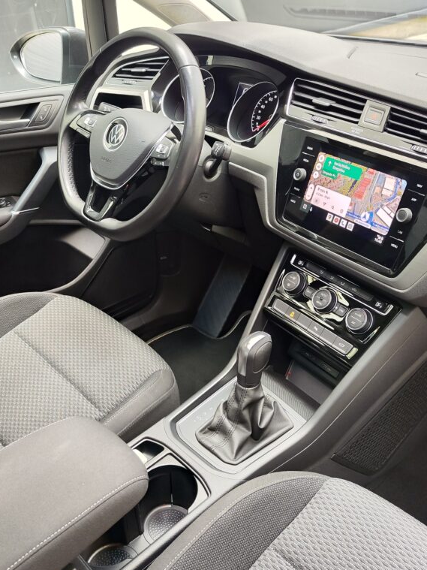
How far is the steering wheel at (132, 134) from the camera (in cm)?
106.7
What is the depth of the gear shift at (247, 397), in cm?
96.5
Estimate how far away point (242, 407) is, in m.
0.915
